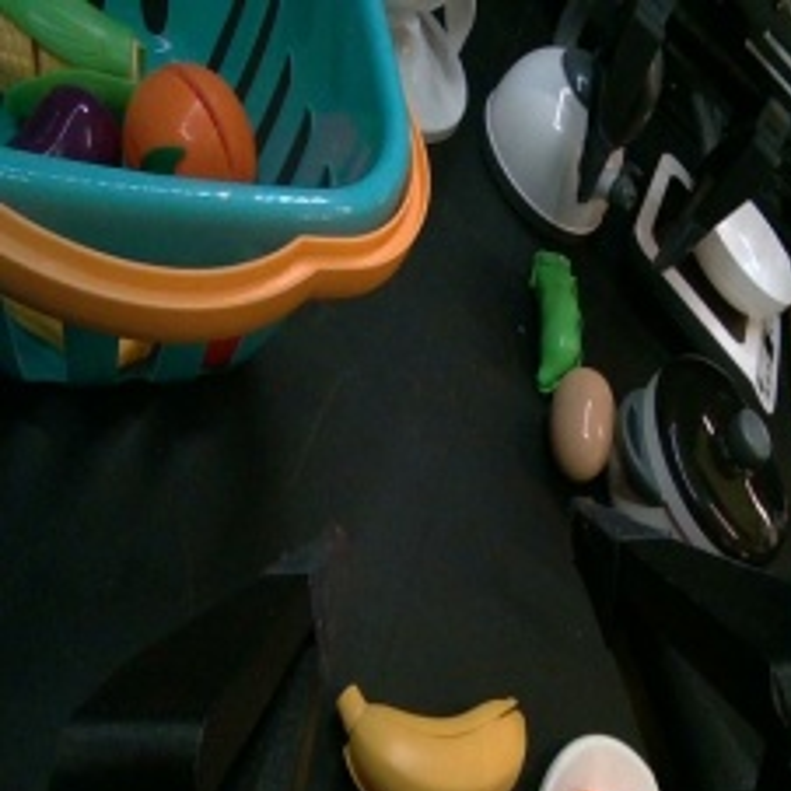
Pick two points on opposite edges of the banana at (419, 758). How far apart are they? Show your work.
Real size ≈ 8.3 cm
Opposite edges: (343, 752), (521, 768)
Size in pixels = √((521 - 343)² + (768 - 752)²) = 179 px
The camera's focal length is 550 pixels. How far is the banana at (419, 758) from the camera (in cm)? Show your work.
Depth = focal length × real size / size in pixels = 550 × 8.3 / 179 = 25.5 cm
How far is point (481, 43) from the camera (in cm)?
50.0
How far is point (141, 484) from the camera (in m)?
0.252
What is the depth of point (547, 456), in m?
0.374
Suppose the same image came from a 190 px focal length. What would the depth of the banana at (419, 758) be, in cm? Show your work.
Depth = focal length × real size / size in pixels = 190 × 8.3 / 179 = 8.8 cm
